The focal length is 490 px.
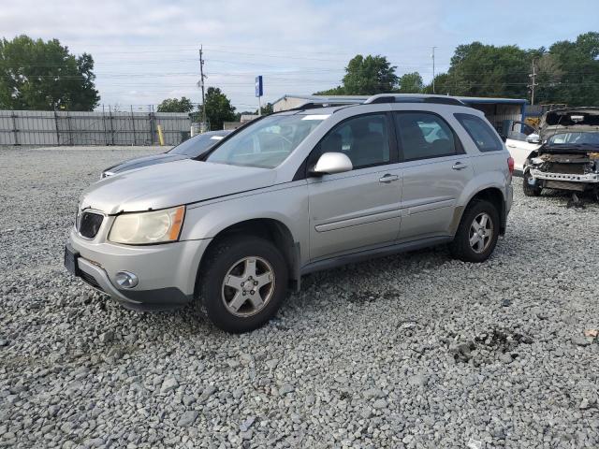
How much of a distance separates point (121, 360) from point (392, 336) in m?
2.06

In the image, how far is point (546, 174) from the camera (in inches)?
411

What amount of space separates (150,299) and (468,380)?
226 centimetres

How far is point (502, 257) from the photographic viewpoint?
589 cm

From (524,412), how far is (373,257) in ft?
6.59

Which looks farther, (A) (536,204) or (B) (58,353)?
(A) (536,204)

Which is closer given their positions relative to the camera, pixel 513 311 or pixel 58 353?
pixel 58 353

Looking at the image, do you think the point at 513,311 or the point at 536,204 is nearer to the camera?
the point at 513,311

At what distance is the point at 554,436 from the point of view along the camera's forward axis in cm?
270

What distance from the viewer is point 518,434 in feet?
8.91

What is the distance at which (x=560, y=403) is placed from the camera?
2.99 metres

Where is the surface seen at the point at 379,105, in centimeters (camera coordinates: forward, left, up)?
(475, -78, 116)

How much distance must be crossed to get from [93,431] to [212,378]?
2.63ft

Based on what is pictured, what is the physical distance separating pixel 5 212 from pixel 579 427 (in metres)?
9.35

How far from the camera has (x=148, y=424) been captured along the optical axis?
2.83m

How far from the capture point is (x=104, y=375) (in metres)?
3.32

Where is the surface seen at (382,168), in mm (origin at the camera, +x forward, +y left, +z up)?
(4547, -772, 519)

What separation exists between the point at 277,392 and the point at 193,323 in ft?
4.00

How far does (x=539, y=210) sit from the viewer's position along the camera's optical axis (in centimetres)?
935

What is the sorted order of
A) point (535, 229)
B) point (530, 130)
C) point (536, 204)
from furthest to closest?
point (530, 130) → point (536, 204) → point (535, 229)

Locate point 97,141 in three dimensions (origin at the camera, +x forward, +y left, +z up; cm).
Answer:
(3884, 1605, 659)

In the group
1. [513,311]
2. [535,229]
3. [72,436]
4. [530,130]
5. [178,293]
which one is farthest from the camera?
[530,130]

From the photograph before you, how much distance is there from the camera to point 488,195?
18.6 ft
